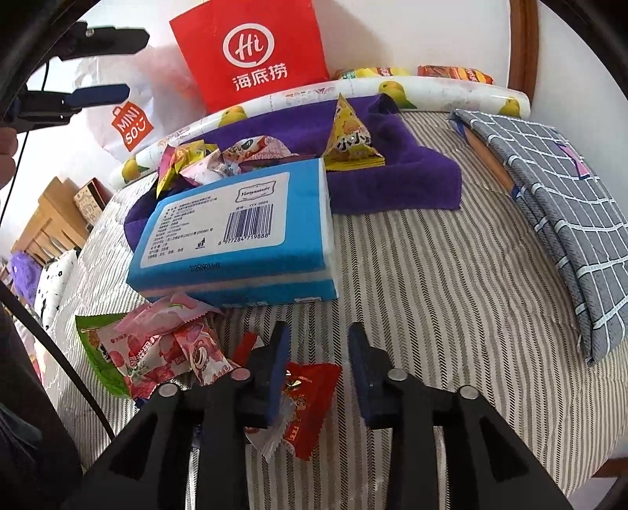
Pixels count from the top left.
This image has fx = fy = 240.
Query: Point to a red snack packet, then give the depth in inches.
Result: (309, 392), 5in
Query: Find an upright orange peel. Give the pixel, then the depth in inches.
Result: This image doesn't seem to have an upright orange peel in it.
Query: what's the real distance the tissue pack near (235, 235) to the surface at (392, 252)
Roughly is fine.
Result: Estimated: 5in.
